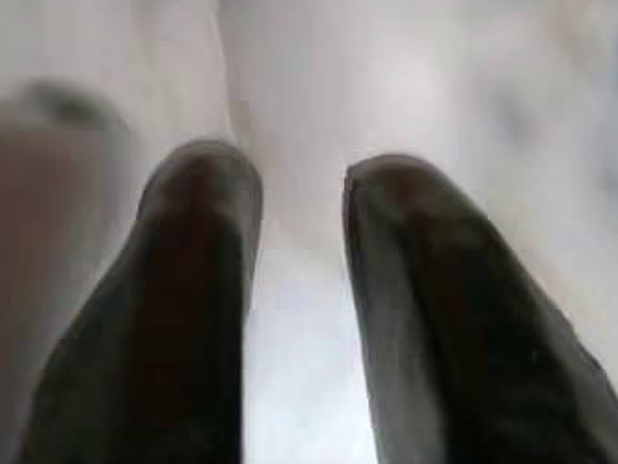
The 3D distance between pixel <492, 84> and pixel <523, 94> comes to 3 centimeters.
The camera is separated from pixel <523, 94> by 60 centimeters.
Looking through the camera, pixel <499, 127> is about 60 centimeters away.
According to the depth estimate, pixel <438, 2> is 57 centimeters from the camera.
